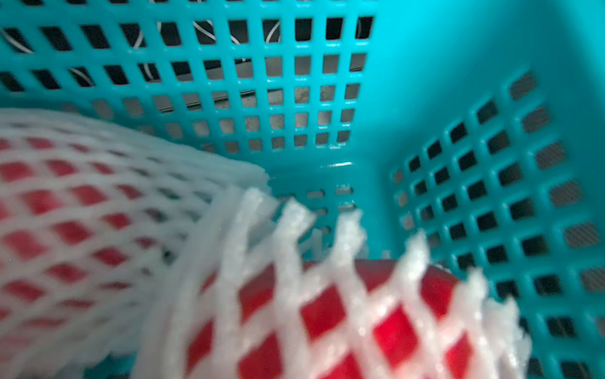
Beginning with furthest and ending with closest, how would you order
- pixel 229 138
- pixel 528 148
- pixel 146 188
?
pixel 229 138 → pixel 146 188 → pixel 528 148

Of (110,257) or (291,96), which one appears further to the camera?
(291,96)

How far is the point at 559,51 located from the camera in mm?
81

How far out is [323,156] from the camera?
16.2 centimetres

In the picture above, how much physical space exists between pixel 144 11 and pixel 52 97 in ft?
0.158

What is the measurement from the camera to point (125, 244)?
0.106 metres

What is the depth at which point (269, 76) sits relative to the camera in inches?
4.94

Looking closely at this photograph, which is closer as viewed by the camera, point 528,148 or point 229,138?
point 528,148

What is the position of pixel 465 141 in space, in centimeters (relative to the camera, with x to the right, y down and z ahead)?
(5.9, -1.6, 11.2)

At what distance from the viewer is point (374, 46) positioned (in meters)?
0.116

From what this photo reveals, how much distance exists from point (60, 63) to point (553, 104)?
14.7 centimetres

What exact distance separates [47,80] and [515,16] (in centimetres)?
15.0

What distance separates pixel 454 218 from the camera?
11.9cm

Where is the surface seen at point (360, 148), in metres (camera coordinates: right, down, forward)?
(0.029, -0.019, 0.160)

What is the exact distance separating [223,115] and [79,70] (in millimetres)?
48

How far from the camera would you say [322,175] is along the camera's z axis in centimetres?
16.5

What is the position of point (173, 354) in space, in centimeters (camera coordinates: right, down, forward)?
(-2.4, 2.9, 6.4)

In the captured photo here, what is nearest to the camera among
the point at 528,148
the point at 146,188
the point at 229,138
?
the point at 528,148

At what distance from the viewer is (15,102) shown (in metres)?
0.117

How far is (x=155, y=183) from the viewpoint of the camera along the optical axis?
0.116 metres

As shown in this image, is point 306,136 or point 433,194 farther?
point 306,136

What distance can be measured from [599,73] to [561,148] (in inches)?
0.80

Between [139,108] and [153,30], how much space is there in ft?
0.109
